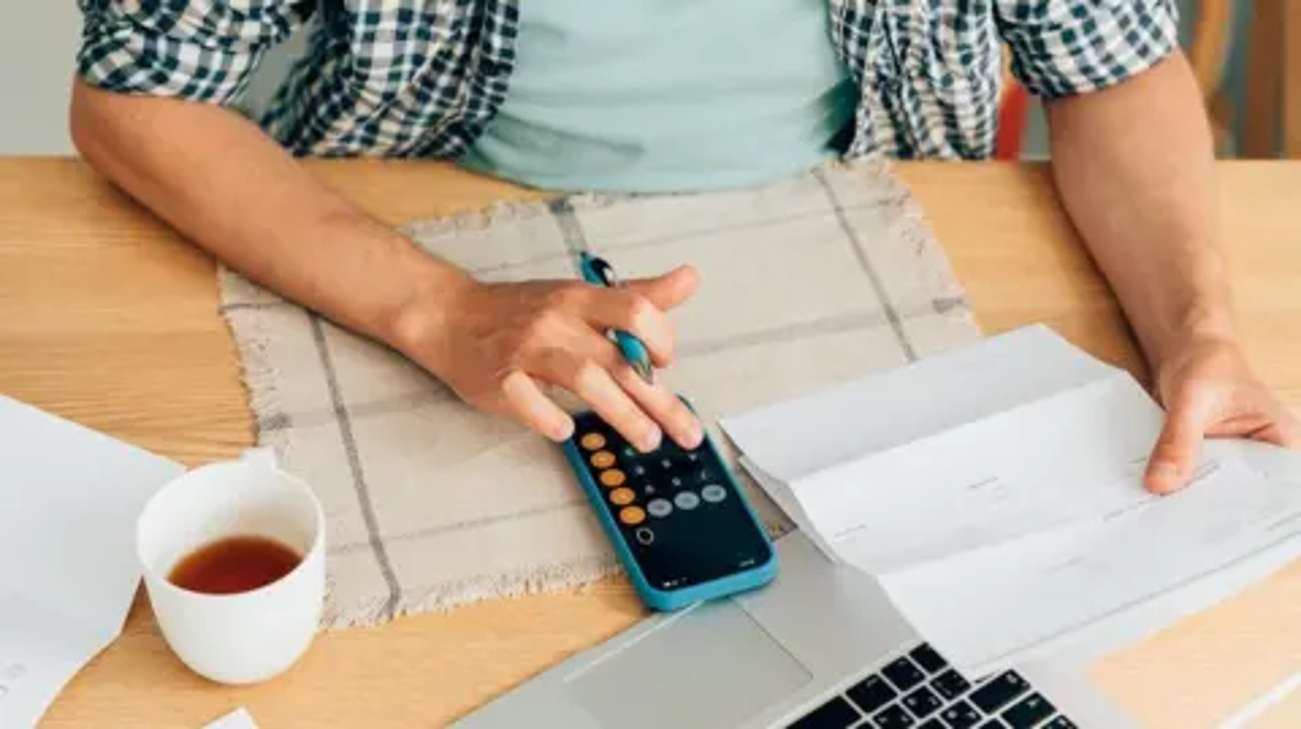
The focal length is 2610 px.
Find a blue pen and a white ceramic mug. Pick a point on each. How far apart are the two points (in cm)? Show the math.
Blue pen: at (622, 337), depth ≈ 158.0 cm
White ceramic mug: at (250, 613), depth ≈ 140.1 cm
Difference in the image plane ≈ 24.8 cm
Depth difference = 158.0 − 140.1 = 17.9 cm
Distance = √(difference in the image plane² + depth difference²) = √(24.8² + 17.9²) = 30.6 cm
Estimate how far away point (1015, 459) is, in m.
1.55
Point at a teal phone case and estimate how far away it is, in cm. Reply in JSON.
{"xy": [635, 567], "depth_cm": 149.8}
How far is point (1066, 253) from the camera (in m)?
1.76
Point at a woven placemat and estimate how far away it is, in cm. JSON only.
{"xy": [519, 483], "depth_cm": 155.6}
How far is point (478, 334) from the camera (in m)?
1.62
